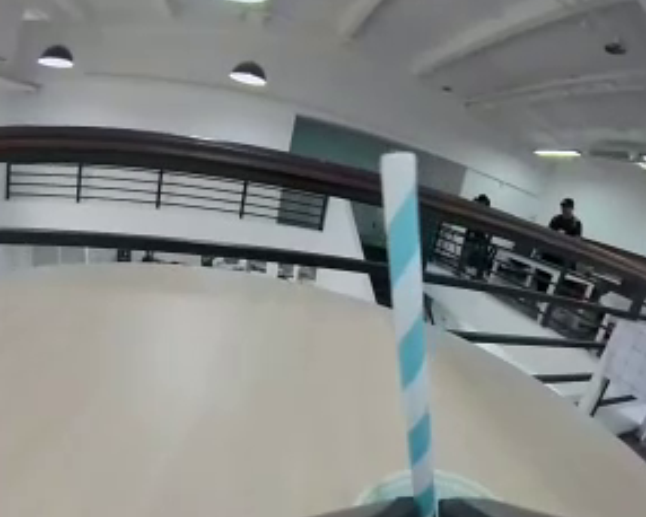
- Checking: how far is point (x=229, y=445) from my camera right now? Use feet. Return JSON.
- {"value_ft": 0.8}
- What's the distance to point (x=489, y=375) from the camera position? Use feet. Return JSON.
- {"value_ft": 1.3}
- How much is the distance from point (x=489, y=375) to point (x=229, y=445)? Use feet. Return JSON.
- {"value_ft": 1.1}
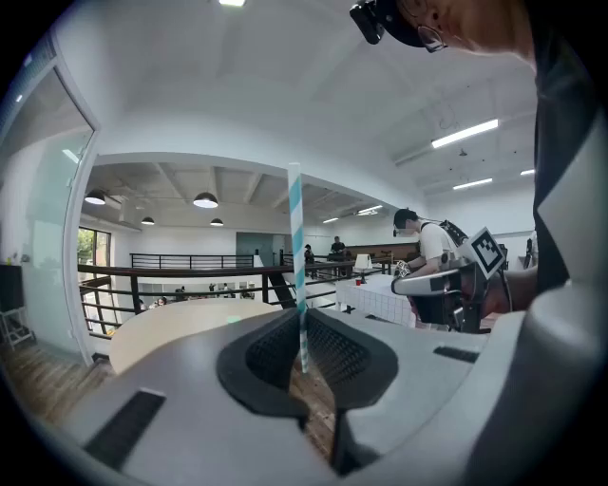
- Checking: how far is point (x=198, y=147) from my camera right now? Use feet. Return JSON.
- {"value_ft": 3.7}
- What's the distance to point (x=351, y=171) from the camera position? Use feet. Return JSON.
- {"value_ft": 7.4}
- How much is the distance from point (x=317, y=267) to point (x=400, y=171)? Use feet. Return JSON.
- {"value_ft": 12.7}
